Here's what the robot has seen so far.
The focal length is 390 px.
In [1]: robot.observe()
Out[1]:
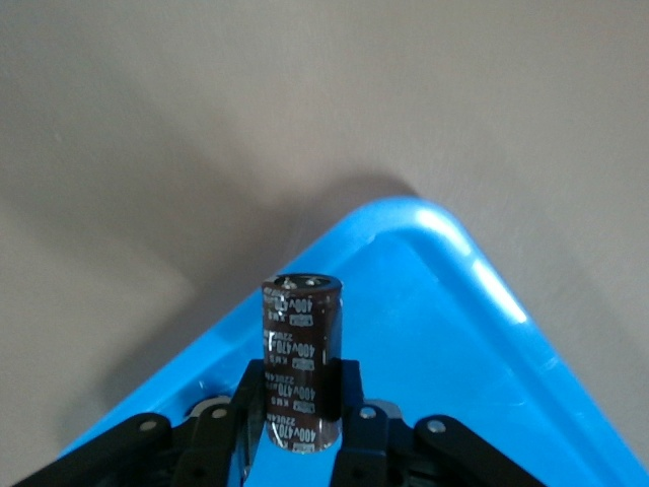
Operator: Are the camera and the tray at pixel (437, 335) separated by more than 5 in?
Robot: yes
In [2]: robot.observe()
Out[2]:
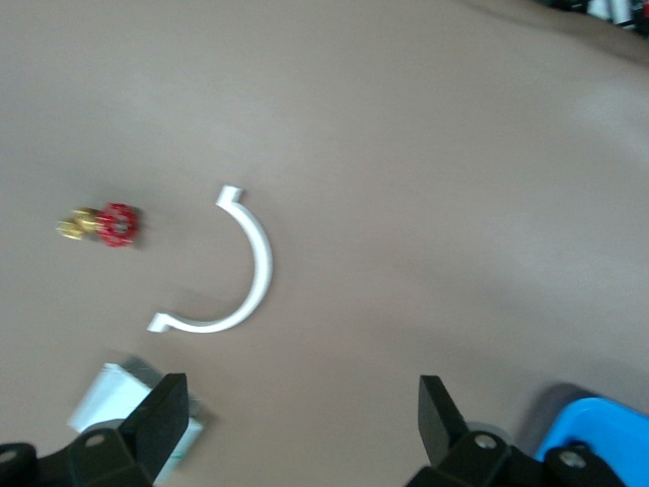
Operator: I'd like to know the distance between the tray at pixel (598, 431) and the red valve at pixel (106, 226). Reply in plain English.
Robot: Straight-line distance, the tray at pixel (598, 431) to the red valve at pixel (106, 226): 24.1 in.
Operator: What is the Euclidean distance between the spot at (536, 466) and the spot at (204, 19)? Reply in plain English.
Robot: The distance separating the spot at (536, 466) and the spot at (204, 19) is roughly 19.8 in.
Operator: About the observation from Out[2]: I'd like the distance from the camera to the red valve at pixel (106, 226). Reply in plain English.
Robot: The range from the camera to the red valve at pixel (106, 226) is 17.0 in.
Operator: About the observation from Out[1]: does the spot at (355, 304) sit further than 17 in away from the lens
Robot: no
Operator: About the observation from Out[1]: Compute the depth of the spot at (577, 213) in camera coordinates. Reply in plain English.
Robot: The range from the camera to the spot at (577, 213) is 8.0 in.
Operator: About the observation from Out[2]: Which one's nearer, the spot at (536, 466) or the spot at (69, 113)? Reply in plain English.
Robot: The spot at (536, 466) and the spot at (69, 113) differ in depth, and the closer of them is the spot at (536, 466).
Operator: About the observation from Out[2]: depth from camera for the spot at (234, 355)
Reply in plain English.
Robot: The camera depth at the spot at (234, 355) is 19.1 in.
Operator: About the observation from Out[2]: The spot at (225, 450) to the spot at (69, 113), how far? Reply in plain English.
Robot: The spot at (225, 450) and the spot at (69, 113) sit about 18.1 in from each other.
